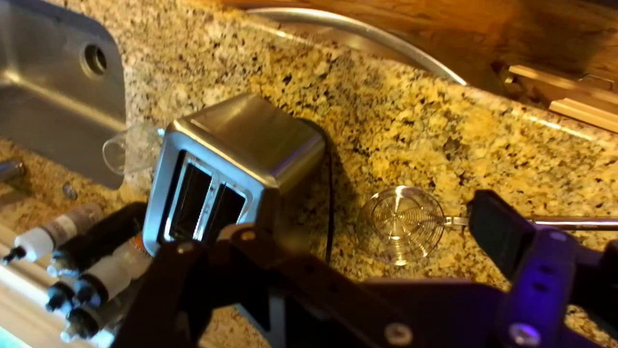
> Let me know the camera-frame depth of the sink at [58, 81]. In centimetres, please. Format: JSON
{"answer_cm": 113.2}
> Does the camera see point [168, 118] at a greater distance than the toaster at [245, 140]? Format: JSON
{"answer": true}
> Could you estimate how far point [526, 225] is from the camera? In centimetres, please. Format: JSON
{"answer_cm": 12.5}
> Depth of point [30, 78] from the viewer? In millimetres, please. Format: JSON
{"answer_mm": 1166}
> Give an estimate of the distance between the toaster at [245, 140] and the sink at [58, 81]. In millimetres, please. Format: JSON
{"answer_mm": 1000}
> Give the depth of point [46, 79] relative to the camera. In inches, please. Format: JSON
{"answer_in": 45.1}
